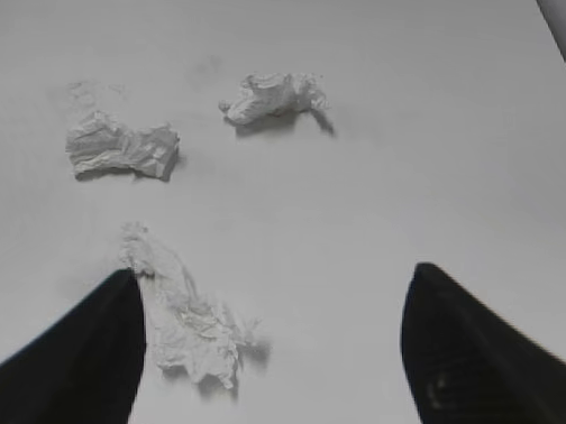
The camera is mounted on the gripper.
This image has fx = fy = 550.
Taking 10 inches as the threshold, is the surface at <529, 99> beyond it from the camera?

Yes

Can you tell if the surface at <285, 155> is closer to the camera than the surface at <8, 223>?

No

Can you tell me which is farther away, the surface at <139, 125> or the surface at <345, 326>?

The surface at <139, 125>

